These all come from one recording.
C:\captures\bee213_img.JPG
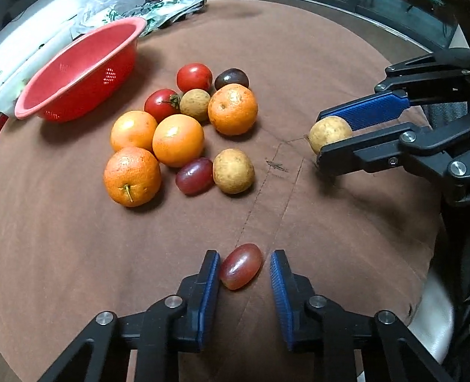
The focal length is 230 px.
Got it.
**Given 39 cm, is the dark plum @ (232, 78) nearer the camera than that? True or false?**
True.

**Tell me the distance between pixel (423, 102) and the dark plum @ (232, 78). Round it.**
~16 cm.

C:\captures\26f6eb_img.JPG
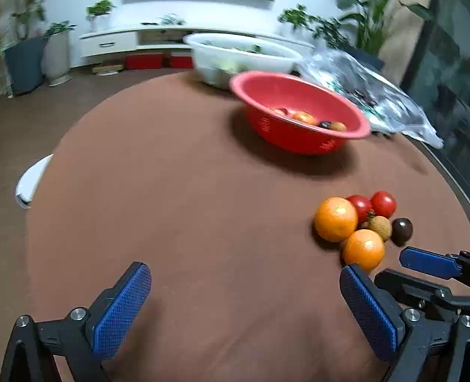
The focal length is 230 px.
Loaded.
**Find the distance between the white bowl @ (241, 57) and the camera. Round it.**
~36 cm.

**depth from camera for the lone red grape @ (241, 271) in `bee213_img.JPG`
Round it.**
~13 cm.

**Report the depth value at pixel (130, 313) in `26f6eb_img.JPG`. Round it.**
~8 cm.

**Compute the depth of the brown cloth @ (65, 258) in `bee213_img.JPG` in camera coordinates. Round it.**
~16 cm.

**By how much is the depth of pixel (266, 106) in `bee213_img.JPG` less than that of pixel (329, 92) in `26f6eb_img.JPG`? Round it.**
15 cm.

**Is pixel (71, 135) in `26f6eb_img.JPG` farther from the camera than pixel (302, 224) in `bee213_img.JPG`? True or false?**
True.

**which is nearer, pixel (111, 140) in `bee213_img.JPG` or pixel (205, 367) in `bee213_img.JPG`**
Pixel (205, 367) in `bee213_img.JPG`.

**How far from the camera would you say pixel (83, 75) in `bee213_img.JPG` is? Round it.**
~17 cm.

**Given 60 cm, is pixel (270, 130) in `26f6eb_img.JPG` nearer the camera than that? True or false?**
True.

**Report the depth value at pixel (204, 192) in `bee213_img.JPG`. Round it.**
~18 cm.

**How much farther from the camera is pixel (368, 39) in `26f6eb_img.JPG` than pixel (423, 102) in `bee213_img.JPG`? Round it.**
160 cm.

